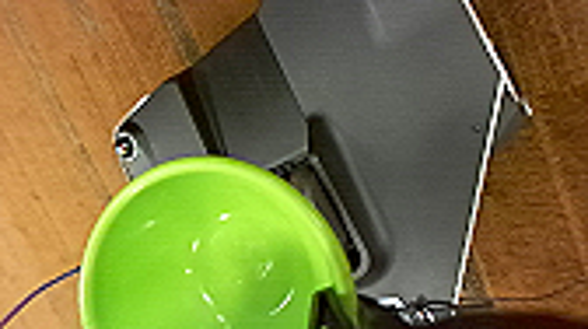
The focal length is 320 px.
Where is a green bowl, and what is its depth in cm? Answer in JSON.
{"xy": [211, 250], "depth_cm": 15.8}
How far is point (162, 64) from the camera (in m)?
0.872
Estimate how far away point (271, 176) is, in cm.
13.6
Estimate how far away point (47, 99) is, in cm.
111.4
